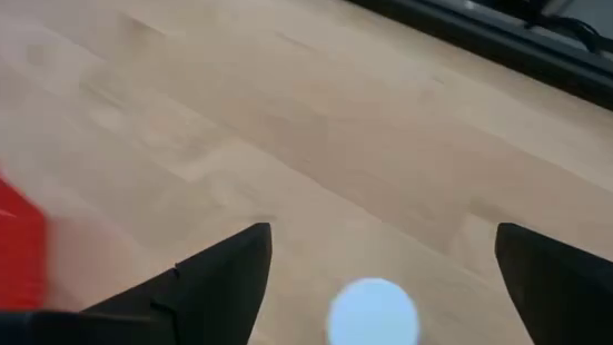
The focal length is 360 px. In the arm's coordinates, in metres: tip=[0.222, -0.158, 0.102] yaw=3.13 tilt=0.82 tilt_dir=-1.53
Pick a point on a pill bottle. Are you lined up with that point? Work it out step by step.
Pill bottle: at (374, 324)
Going straight down, the gripper lands at: (376, 292)
Gap right in the image ≈ -0.002 m
Gap up in the image ≈ -0.017 m
Image right, in the arm's axes = (cos(yaw), sin(yaw)) = (cos(3.13), sin(3.13)) = (-1.000, 0.012)
Image up, in the arm's axes = (-sin(yaw), cos(yaw)) = (-0.012, -1.000)
Move = gap right · image right + gap up · image up = -0.002 · (-1.000, 0.012) + (-0.017) · (-0.012, -1.000) = (0.002, 0.017) m
Target = tip + move = (0.222, -0.158) + (0.002, 0.017) = (0.224, -0.141) m
Distance to move = √(0.002² + 0.017²) = 0.017 m
Lined up (within 0.02 m)? 0.017 < 0.02, so yes
